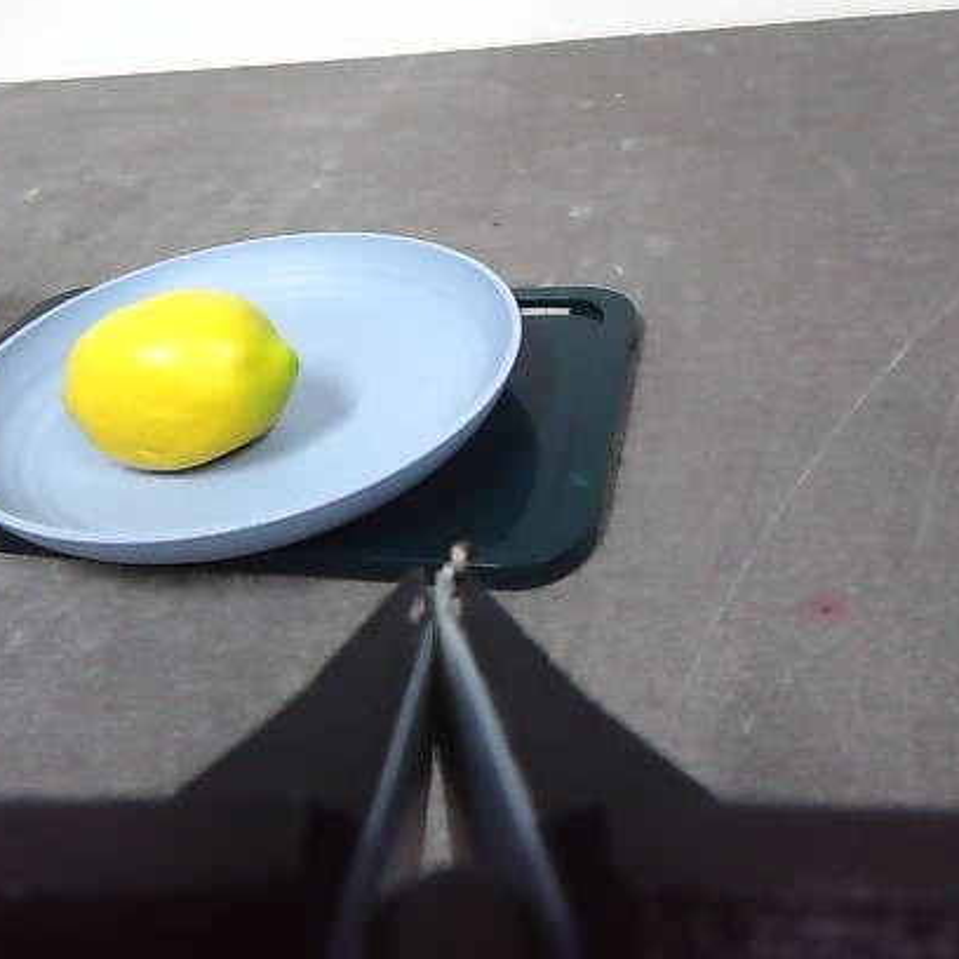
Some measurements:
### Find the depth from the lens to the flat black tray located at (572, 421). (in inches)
The flat black tray located at (572, 421) sits about 14in away.

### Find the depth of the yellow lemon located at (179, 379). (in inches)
The yellow lemon located at (179, 379) sits about 13in away.

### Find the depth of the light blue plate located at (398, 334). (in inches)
The light blue plate located at (398, 334) sits about 16in away.

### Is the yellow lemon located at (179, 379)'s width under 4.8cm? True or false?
False.

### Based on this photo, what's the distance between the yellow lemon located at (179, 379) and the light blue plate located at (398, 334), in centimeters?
I get 10cm.

